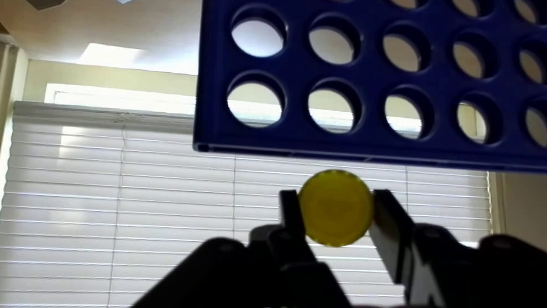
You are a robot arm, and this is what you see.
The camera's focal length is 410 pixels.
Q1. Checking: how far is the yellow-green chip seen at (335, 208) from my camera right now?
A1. I'd say 159 millimetres.

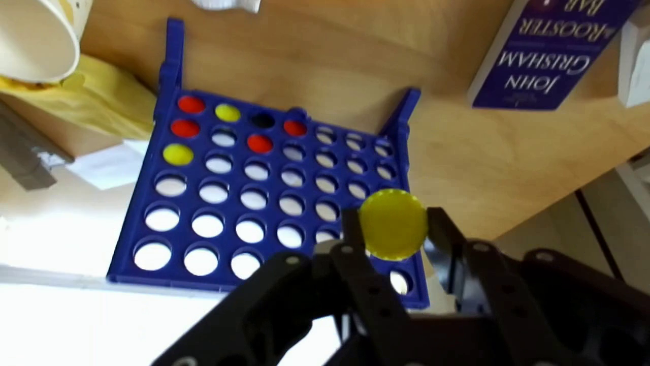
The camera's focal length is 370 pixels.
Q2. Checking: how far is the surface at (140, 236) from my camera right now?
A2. I'd say 274 millimetres.

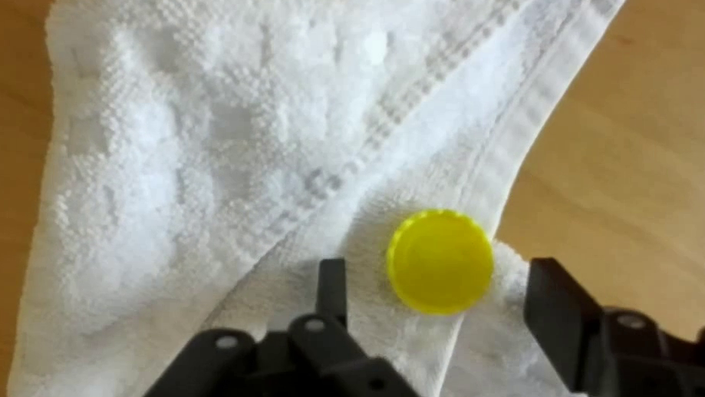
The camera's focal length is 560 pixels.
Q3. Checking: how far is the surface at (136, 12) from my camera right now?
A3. I'd say 121 millimetres.

